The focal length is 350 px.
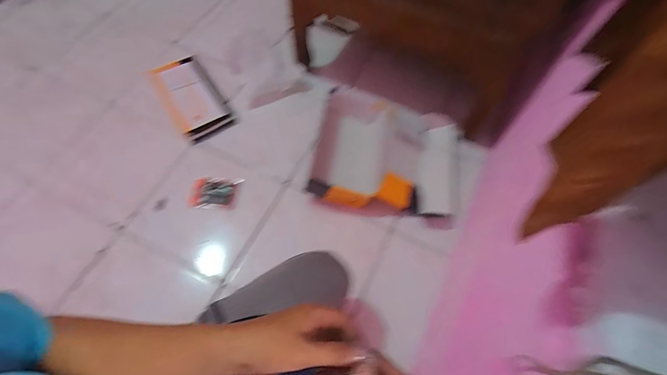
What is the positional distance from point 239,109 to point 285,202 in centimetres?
35.5

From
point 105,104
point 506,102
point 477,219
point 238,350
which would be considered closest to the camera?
point 238,350

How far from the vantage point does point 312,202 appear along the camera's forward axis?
882 mm

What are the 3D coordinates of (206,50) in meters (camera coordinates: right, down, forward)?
(-0.430, -0.463, 1.178)

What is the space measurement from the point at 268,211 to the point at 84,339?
0.568 meters

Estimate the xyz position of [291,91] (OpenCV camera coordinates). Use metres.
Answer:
(-0.130, -0.296, 1.077)

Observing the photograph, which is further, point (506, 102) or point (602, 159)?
point (506, 102)

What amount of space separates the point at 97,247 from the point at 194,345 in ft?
2.279

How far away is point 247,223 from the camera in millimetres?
906

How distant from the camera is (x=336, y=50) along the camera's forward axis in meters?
1.088

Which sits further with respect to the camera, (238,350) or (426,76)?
(426,76)

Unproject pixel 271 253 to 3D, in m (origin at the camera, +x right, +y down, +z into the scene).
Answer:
(-0.155, 0.163, 0.866)

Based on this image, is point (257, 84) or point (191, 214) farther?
point (257, 84)

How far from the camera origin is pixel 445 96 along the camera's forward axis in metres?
1.055

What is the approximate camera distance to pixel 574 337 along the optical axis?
329 millimetres

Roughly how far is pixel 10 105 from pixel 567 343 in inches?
63.21

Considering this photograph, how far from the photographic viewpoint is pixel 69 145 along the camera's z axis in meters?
1.066

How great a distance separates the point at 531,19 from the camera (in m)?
0.806

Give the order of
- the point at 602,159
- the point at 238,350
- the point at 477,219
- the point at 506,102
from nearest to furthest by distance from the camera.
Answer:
the point at 602,159
the point at 238,350
the point at 477,219
the point at 506,102

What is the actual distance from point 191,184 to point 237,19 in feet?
1.892

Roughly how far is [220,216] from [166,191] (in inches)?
6.23

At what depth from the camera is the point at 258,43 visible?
3.661 ft

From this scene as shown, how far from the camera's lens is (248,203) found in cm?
92.9
